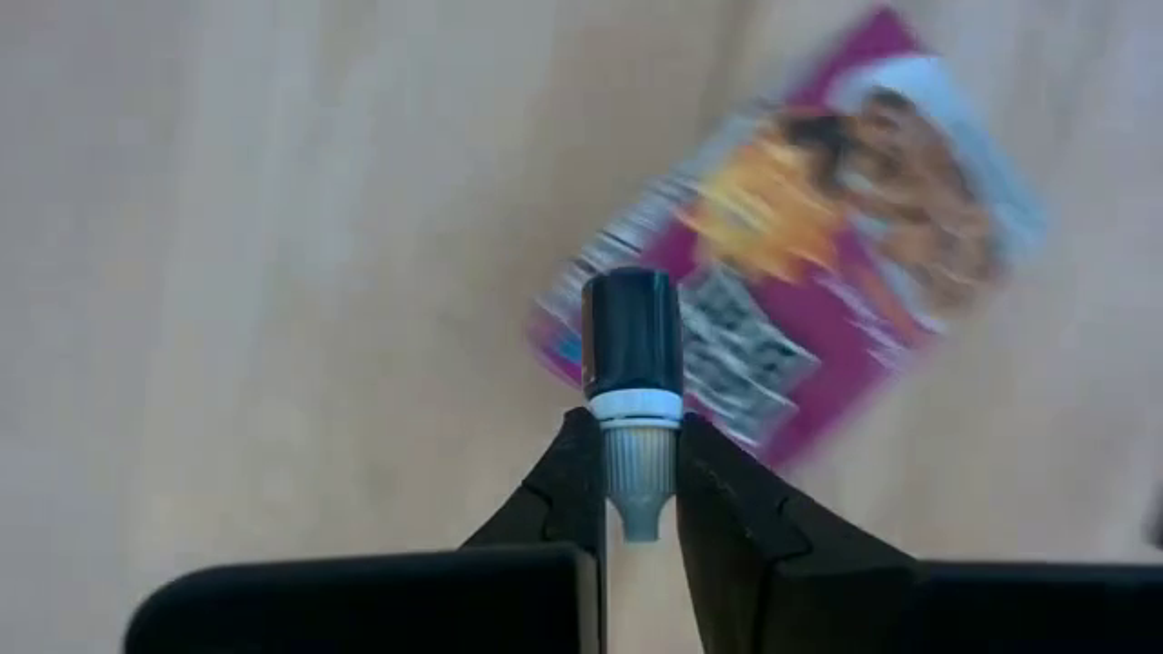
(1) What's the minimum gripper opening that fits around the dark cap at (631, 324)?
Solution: 0.7 inches
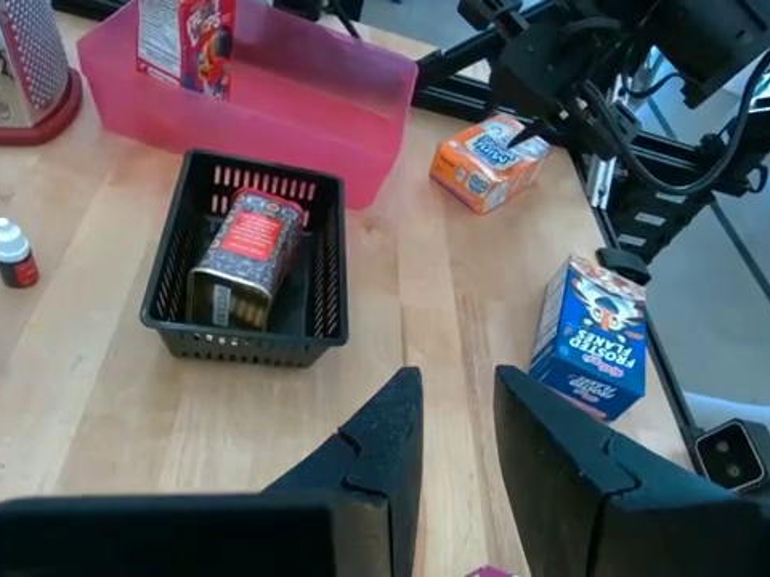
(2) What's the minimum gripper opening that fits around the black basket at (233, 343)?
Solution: 4.3 inches
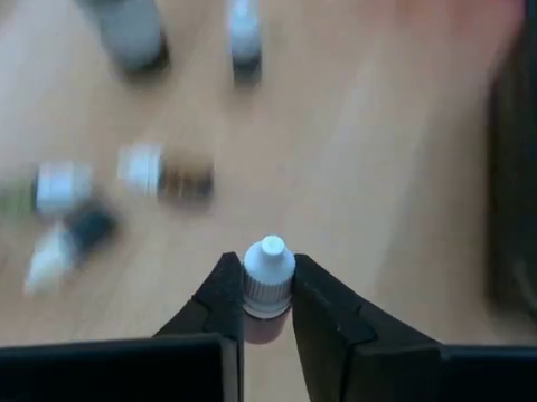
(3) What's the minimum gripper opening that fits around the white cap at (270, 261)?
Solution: 0.5 inches
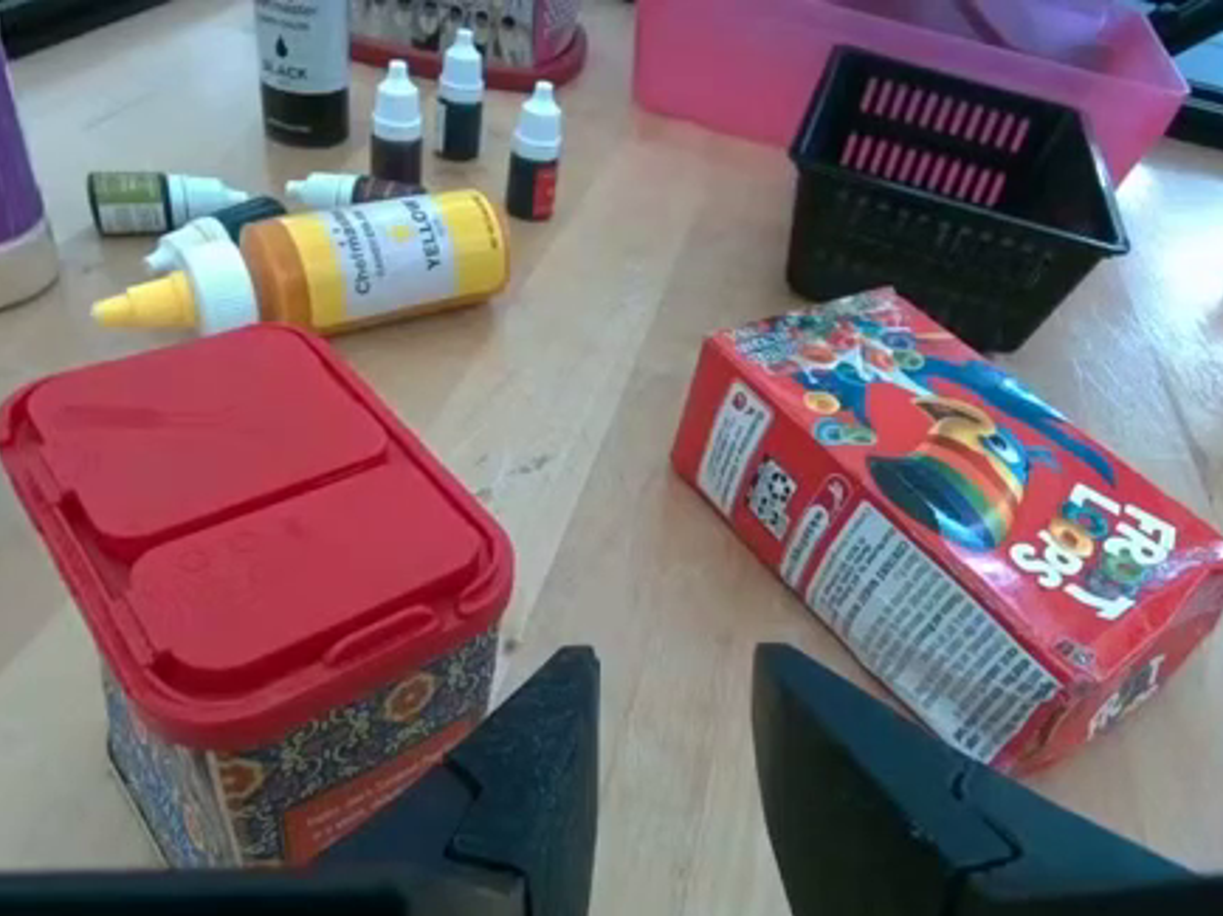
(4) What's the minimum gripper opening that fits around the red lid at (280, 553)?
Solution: 1.9 inches
